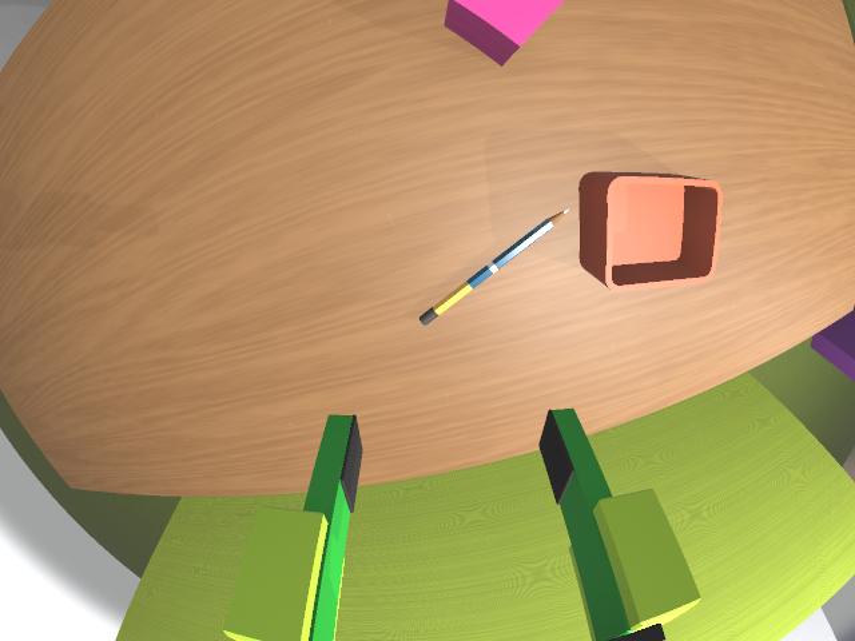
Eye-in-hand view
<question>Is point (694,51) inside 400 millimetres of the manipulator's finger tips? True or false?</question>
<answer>true</answer>
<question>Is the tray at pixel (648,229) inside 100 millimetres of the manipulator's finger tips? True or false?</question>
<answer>false</answer>
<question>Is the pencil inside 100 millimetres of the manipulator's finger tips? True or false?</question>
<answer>false</answer>
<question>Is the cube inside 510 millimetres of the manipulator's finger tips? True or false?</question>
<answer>true</answer>
